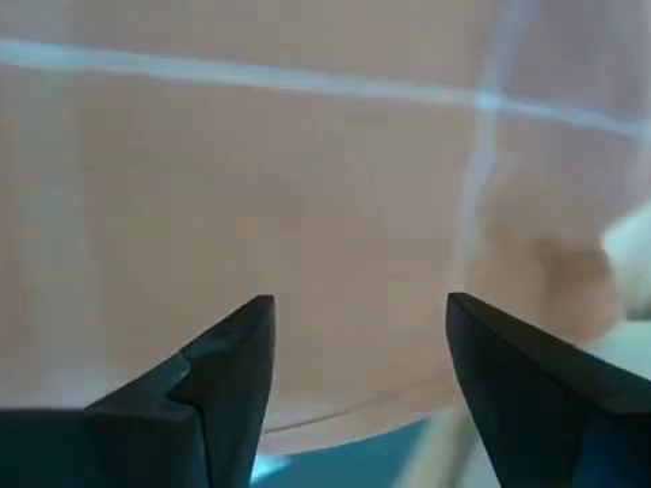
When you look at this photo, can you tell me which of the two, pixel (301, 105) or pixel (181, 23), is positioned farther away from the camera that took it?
pixel (301, 105)
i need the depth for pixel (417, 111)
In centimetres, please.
about 18.6 centimeters
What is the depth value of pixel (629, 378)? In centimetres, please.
about 6.6 centimeters
